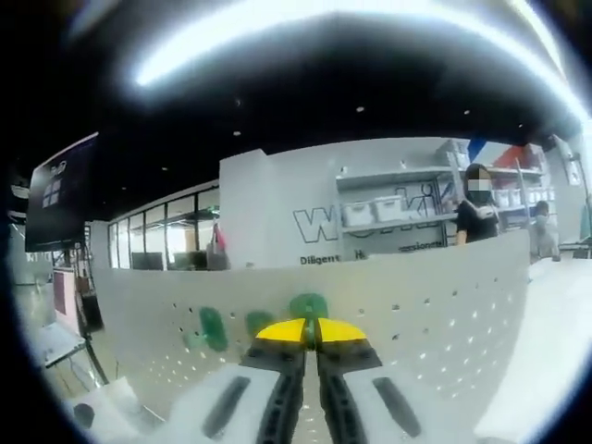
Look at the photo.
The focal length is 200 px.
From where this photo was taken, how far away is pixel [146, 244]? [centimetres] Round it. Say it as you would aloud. Three hundred ninety-six centimetres
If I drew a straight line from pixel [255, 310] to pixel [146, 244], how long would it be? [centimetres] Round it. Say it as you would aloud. Five hundred seventy-eight centimetres
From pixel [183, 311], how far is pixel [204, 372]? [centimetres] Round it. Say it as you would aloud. Seven centimetres
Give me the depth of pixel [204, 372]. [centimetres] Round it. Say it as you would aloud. Fourteen centimetres
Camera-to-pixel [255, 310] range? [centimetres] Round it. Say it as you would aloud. Fourteen centimetres
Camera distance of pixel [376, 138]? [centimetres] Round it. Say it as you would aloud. Two hundred sixty-seven centimetres
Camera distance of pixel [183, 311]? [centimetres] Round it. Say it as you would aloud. Fifteen centimetres
